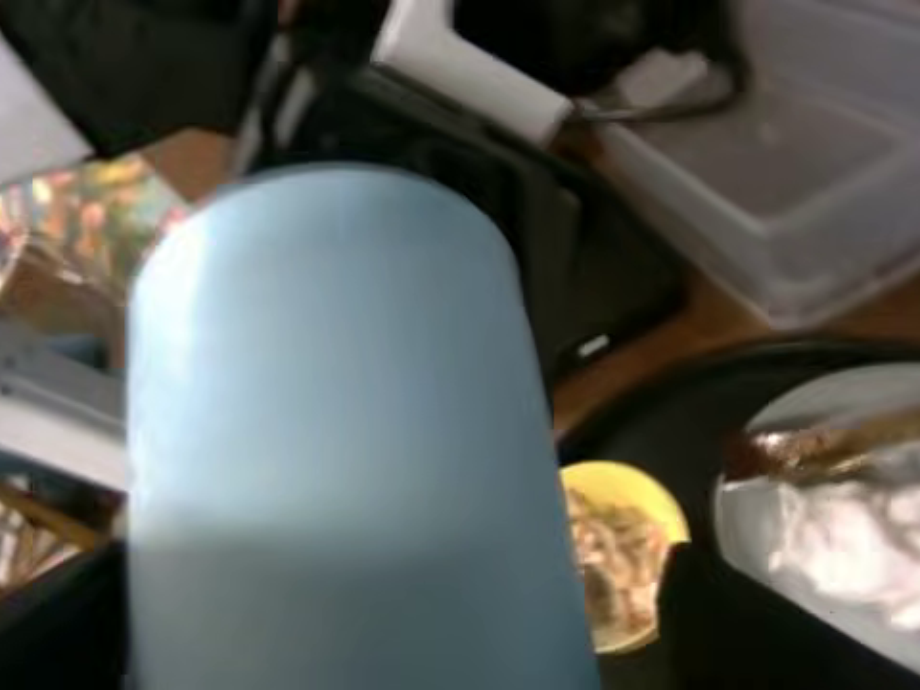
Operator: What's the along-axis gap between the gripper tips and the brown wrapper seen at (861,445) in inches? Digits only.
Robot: 8.9
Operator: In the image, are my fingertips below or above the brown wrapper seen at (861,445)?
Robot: below
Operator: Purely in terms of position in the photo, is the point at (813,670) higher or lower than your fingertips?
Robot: lower
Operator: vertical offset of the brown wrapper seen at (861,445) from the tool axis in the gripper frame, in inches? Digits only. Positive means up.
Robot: -5.0
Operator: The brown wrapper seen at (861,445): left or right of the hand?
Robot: right
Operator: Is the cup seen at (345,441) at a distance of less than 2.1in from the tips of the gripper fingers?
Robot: yes
